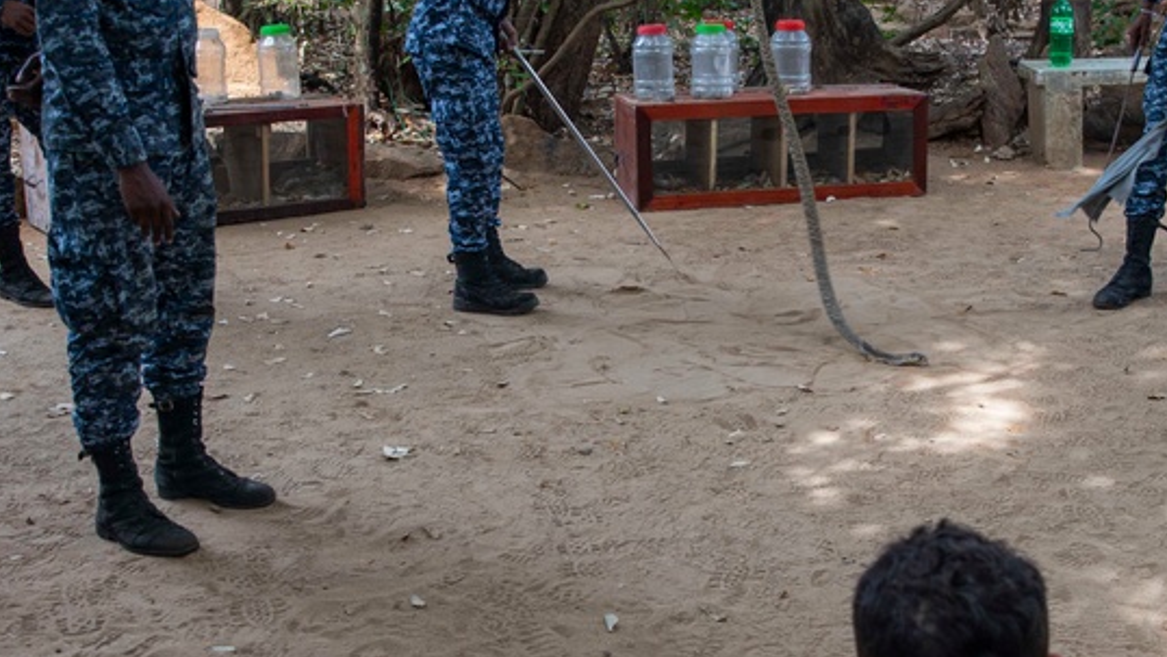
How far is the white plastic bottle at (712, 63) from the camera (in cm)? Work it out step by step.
Edges: (715, 21), (715, 97)
Actual span ~ 34.6 cm
Apparent span = 97 - 21 = 76 px
Focal length ~ 1710 px
Depth = focal length * actual span / apparent span = 1710 * 34.6 / 76 = 778.5 cm
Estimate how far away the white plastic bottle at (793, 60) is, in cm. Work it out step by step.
Edges: (790, 17), (791, 94)
Actual span ~ 36.2 cm
Apparent span = sqrt((791 - 790)**2 + (94 - 17)**2) = 77 px
Depth = focal length * actual span / apparent span = 1710 * 36.2 / 77 = 803.9 cm
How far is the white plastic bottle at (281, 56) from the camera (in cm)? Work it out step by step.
Edges: (276, 23), (282, 98)
Actual span ~ 34.6 cm
Apparent span = sqrt((282 - 276)**2 + (98 - 23)**2) = 75 px
Depth = focal length * actual span / apparent span = 1710 * 34.6 / 75 = 788.9 cm
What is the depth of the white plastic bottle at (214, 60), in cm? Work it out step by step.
Edges: (210, 27), (212, 102)
Actual span ~ 34.4 cm
Apparent span = sqrt((212 - 210)**2 + (102 - 27)**2) = 75 px
Depth = focal length * actual span / apparent span = 1710 * 34.4 / 75 = 784.3 cm
